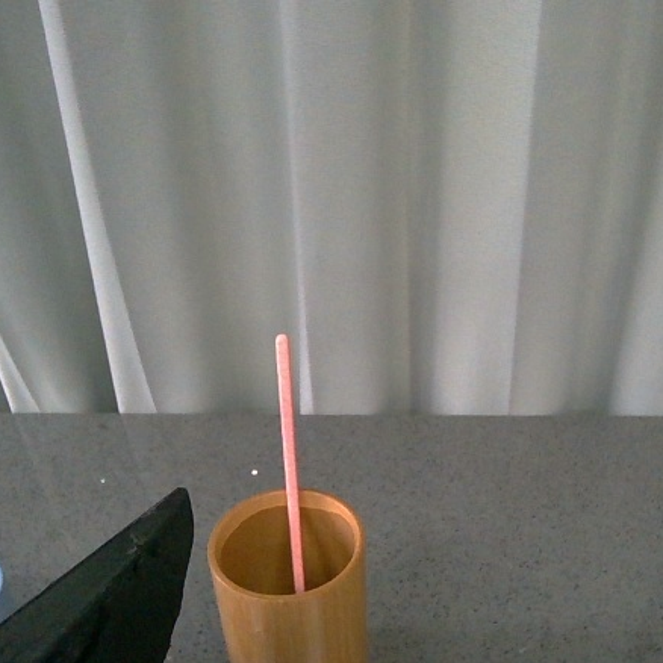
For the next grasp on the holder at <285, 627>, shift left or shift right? Left, I think.
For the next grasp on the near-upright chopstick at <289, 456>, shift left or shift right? Left, I think.
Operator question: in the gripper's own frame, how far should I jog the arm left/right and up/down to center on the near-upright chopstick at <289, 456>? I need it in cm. It's 5.9 centimeters to the left and 14.2 centimeters down.
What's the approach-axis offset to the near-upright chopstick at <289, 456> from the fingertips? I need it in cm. Estimated 19.4 centimeters.
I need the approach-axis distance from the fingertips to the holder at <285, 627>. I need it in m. About 0.113 meters.
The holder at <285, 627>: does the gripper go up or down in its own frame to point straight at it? In gripper coordinates, pointing straight at the holder at <285, 627> requires the gripper to move down.
